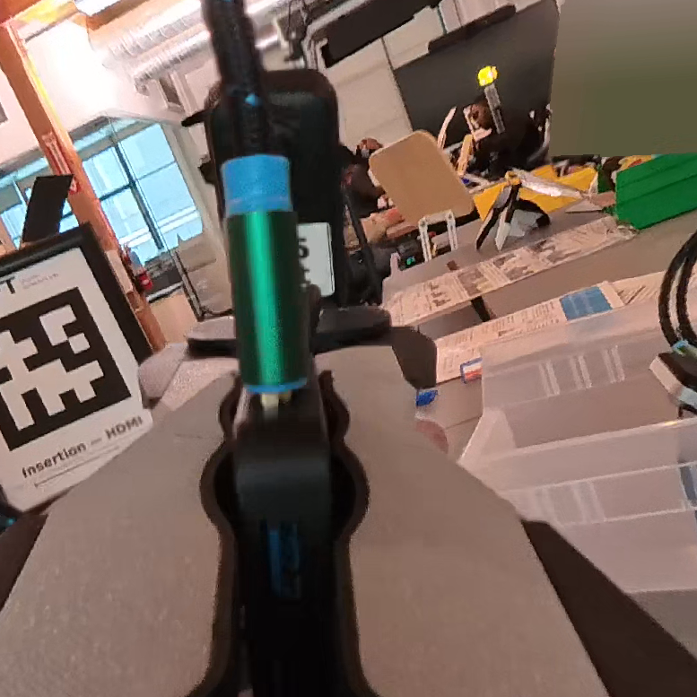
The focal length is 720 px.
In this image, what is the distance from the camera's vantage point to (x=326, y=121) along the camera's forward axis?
254 mm

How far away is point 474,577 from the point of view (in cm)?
8.5

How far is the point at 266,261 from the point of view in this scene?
10.3 centimetres

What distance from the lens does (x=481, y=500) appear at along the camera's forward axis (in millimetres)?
99
